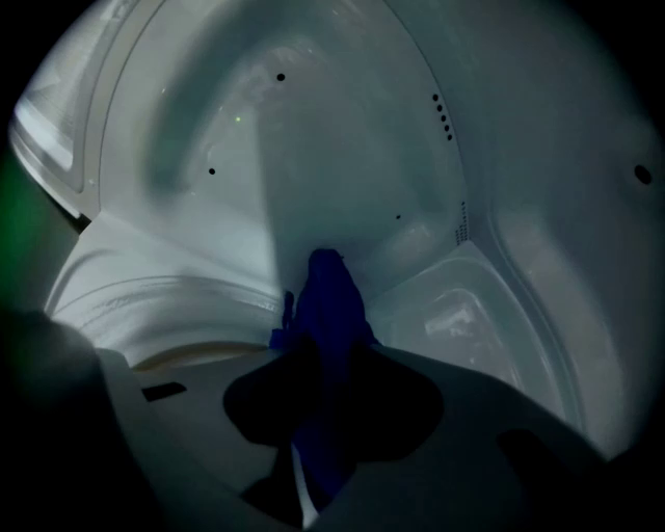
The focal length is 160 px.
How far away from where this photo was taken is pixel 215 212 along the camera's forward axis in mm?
85

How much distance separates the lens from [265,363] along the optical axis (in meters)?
0.064

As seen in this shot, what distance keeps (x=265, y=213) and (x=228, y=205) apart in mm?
25

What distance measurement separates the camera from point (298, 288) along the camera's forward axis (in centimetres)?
14.4

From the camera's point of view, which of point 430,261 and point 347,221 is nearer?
point 347,221

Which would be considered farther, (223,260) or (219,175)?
(223,260)

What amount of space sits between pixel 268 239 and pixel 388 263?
0.367ft

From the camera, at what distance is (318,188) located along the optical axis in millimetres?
95

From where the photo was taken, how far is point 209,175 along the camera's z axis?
0.068m

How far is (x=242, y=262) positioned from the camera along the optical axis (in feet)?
0.374

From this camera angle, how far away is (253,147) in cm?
6.7

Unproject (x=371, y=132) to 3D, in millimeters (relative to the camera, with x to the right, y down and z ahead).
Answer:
(20, -76, 73)

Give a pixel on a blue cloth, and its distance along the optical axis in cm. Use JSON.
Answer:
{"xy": [330, 295], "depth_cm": 10.6}

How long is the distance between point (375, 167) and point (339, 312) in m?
0.098

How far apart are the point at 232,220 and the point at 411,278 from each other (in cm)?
17.7

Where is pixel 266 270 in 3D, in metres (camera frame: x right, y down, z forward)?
(-0.059, 0.004, 0.127)

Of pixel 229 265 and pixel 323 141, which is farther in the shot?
pixel 229 265

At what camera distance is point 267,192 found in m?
0.090
